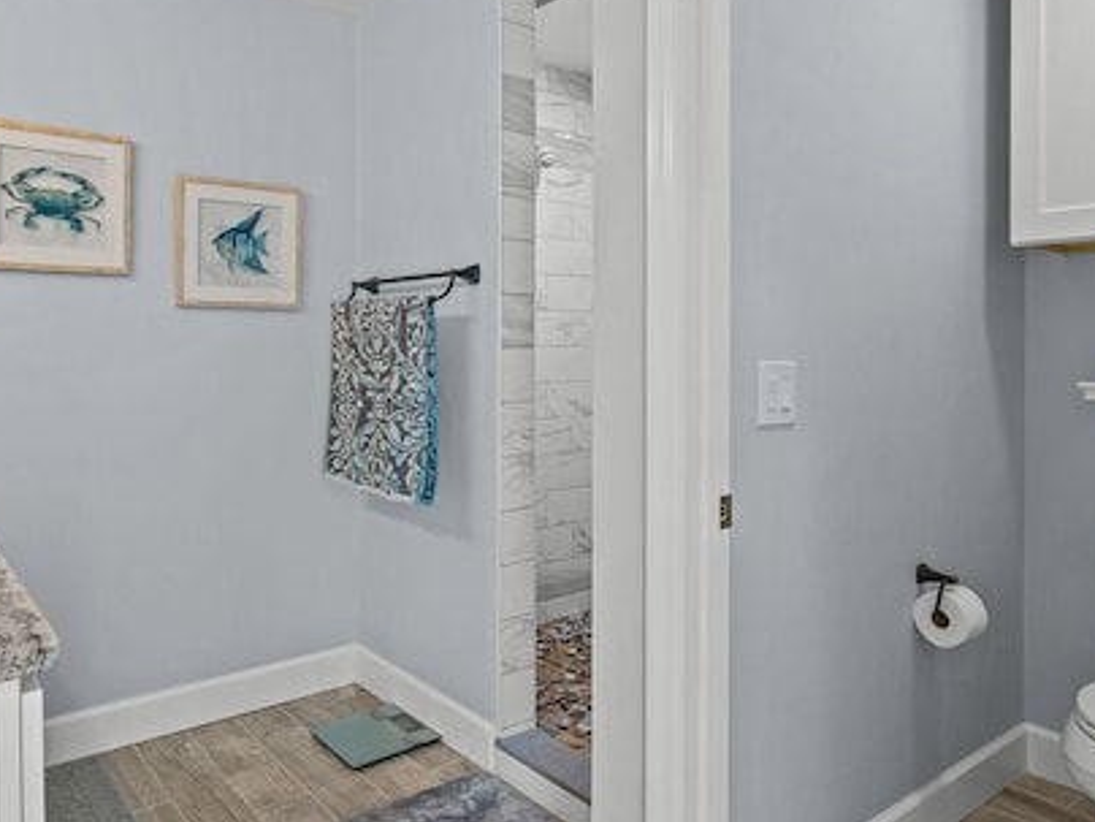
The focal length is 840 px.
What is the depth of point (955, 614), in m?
1.932
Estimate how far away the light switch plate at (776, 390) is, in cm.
166.3
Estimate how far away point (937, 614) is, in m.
1.974
